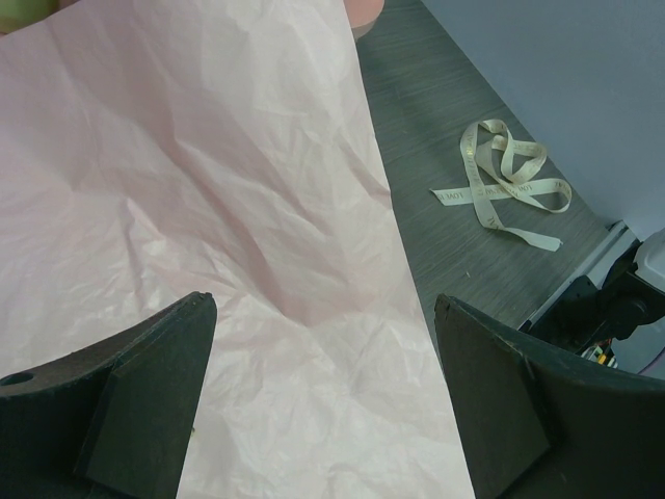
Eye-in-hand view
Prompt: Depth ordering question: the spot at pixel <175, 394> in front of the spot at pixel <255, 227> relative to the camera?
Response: Yes

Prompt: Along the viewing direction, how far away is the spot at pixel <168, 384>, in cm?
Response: 10.5

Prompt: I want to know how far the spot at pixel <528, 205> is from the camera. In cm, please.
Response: 66.3

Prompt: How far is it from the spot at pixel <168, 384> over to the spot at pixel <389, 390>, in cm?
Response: 34.1

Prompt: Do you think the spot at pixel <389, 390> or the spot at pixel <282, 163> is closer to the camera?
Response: spot at pixel <282, 163>

